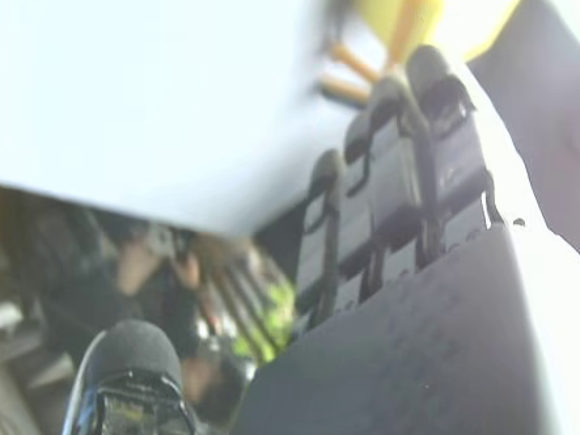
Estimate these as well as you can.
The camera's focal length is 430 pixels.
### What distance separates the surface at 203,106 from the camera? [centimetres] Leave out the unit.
46.3

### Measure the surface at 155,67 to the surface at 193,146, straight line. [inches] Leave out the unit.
5.8

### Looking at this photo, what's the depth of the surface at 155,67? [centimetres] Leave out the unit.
37.9

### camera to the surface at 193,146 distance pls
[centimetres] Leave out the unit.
52.1

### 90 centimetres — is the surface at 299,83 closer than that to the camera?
yes

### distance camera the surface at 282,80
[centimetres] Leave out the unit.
50.6

